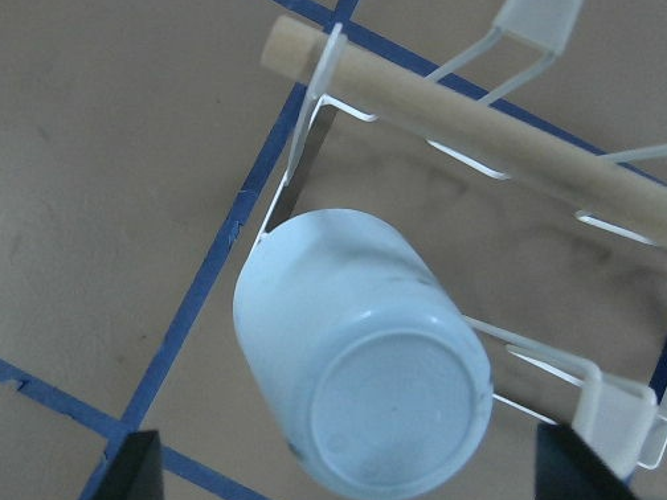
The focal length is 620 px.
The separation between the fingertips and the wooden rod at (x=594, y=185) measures 90 millimeters.
